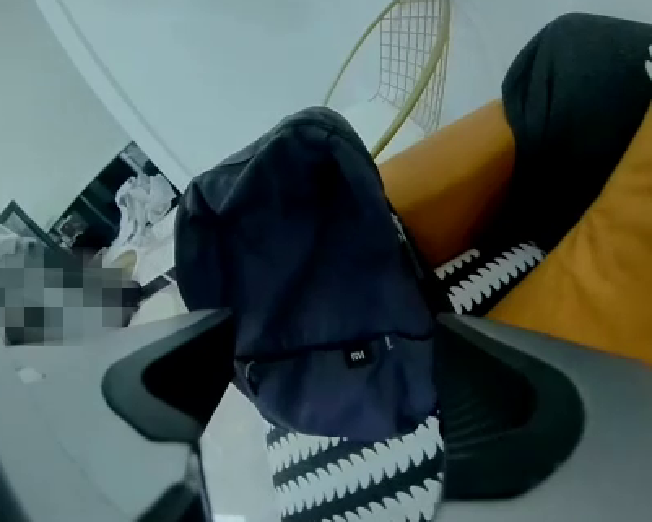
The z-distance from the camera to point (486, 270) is 373 mm.
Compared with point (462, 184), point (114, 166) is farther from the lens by 921 mm.
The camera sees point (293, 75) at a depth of 848 mm.
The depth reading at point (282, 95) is 913 mm.
